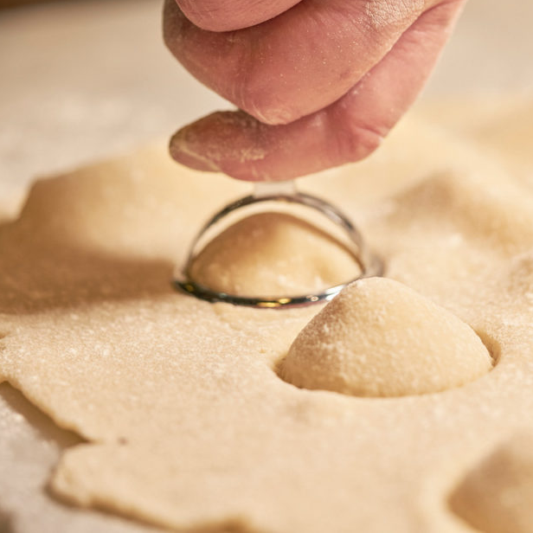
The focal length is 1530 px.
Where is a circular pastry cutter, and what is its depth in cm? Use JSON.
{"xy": [266, 200], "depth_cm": 38.5}
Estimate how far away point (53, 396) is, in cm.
32.0
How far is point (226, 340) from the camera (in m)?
0.344
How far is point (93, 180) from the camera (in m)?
0.419
